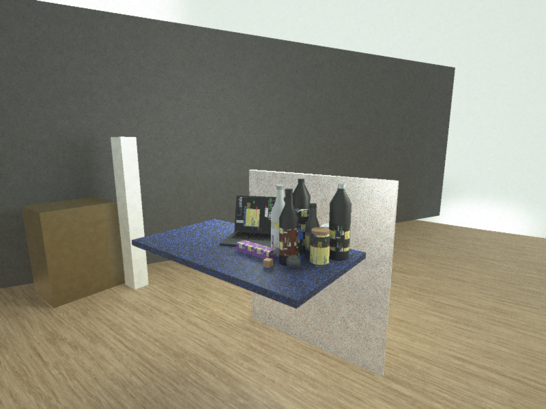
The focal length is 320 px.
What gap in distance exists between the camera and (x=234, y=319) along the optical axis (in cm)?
240.8

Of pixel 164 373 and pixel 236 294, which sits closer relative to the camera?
pixel 164 373

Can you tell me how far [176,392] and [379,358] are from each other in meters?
1.142

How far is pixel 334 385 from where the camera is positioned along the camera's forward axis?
175.7 cm

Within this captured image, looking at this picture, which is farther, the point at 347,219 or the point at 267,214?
the point at 267,214

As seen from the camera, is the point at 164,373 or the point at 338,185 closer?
the point at 338,185

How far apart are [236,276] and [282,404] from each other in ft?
3.028

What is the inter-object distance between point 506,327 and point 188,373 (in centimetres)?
223.6

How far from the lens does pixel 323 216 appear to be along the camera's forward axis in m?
1.899

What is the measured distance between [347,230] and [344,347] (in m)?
1.038

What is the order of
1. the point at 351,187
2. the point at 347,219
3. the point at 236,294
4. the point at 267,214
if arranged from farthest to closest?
the point at 236,294 > the point at 351,187 > the point at 267,214 > the point at 347,219

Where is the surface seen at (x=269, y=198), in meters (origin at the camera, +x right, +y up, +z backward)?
(-0.020, 0.034, -1.654)

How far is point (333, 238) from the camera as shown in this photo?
4.242 ft

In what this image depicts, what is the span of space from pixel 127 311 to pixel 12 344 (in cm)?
71.0

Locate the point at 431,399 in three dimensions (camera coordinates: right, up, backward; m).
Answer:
(0.830, -1.023, -1.659)

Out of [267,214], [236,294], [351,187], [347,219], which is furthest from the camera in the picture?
[236,294]

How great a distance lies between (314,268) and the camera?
4.000 ft

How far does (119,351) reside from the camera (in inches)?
80.48

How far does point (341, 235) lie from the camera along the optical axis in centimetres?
127.8

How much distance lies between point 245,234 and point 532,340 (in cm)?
211.7

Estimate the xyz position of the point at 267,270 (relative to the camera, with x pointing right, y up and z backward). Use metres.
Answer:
(-0.022, -0.251, -1.207)

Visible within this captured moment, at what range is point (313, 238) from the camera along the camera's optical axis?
1.222 meters

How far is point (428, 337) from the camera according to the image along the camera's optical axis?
2.179m
